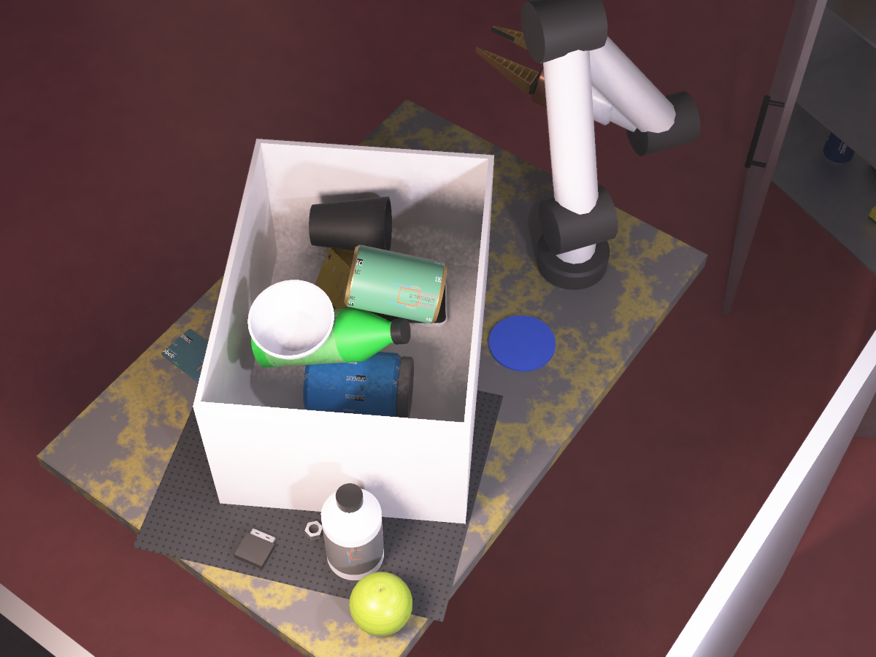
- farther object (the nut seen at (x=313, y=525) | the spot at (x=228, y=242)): The spot at (x=228, y=242)
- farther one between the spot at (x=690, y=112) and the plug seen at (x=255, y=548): The spot at (x=690, y=112)
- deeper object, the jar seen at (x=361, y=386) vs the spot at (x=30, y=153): The spot at (x=30, y=153)
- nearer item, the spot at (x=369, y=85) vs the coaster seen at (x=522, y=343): The coaster seen at (x=522, y=343)
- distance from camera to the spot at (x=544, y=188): 1.9 m
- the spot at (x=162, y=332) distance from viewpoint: 2.6 m
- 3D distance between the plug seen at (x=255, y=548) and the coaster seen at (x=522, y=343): 0.4 m
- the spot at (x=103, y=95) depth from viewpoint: 3.0 m
